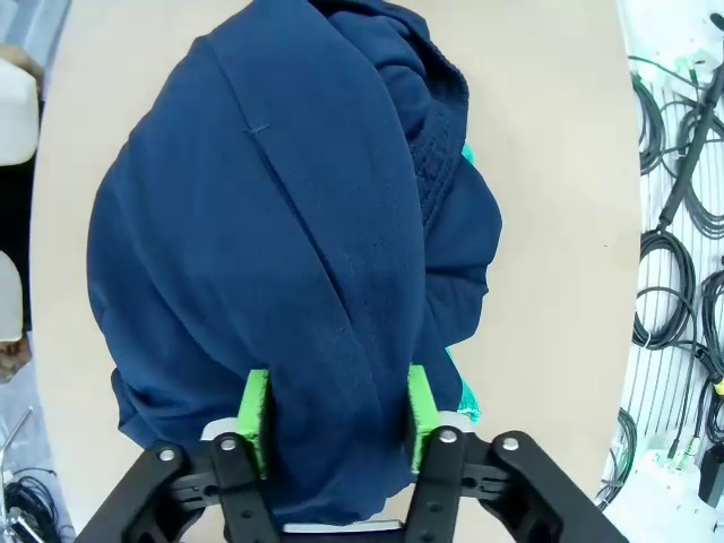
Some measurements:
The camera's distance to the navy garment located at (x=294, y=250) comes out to 0.130 m.
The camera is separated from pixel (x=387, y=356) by 0.133 m.
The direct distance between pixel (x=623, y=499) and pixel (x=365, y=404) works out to 0.655 m.
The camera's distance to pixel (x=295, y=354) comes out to 0.130 m.
